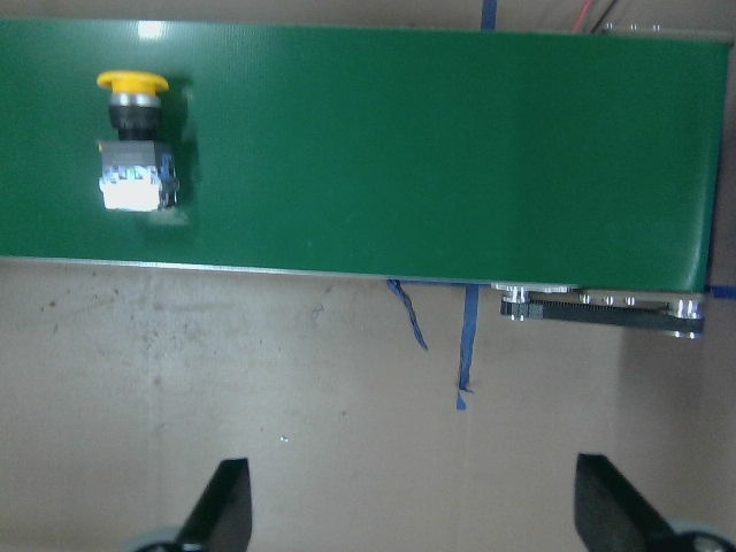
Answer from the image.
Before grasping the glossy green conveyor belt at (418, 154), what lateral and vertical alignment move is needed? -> 0.7 inches right and 4.5 inches up
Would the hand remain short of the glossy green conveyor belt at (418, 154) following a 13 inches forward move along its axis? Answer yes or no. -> no
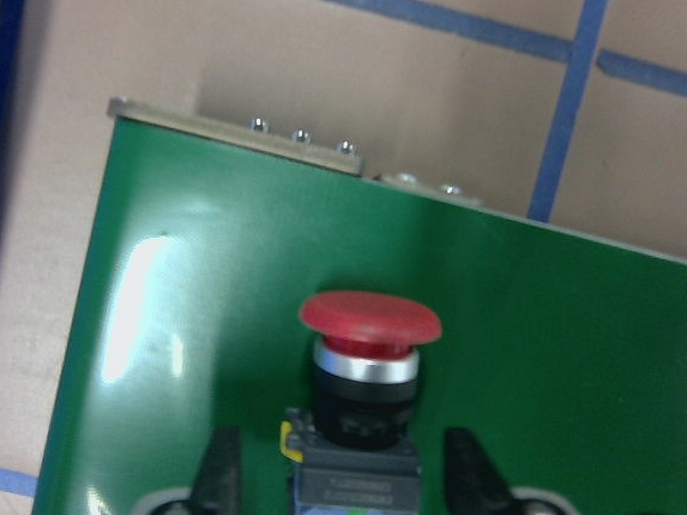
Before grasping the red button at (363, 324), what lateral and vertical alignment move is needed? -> 0.2 inches right and 1.5 inches up
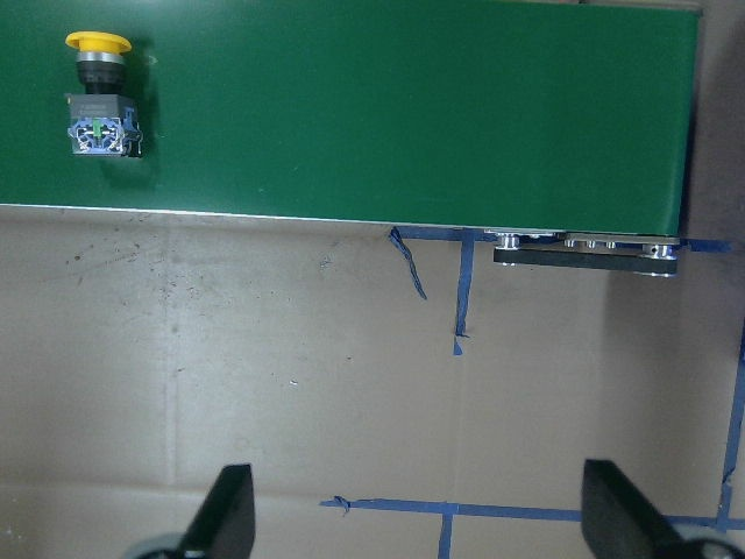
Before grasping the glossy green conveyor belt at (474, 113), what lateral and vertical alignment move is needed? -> 2.2 inches right and 5.8 inches up
